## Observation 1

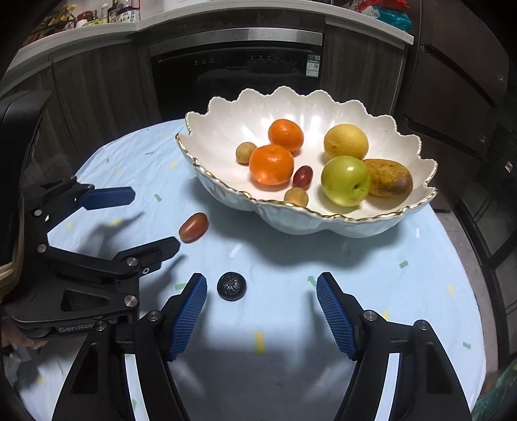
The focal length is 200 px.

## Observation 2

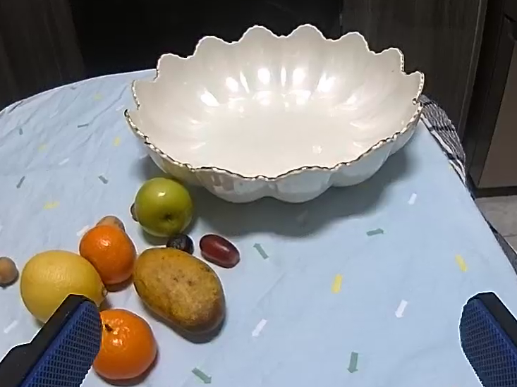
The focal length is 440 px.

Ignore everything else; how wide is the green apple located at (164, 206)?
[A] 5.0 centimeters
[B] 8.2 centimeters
[A] 5.0 centimeters

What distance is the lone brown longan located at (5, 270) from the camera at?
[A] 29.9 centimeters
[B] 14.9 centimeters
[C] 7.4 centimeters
[A] 29.9 centimeters

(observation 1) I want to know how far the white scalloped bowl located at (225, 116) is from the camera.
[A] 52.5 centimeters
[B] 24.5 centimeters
[B] 24.5 centimeters

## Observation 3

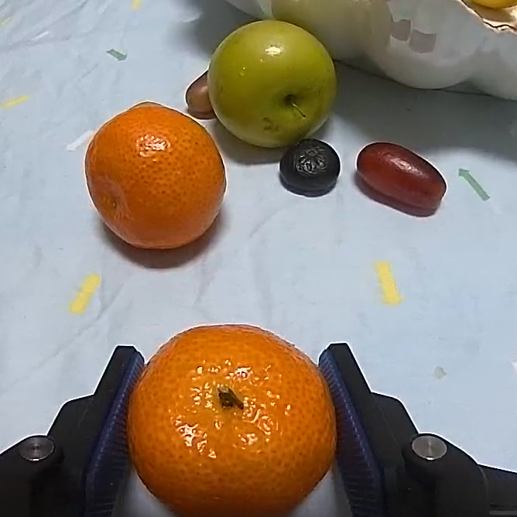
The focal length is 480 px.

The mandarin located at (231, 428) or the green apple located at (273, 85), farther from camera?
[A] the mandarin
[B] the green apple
[B] the green apple

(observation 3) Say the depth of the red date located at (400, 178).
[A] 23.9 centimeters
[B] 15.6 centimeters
[B] 15.6 centimeters

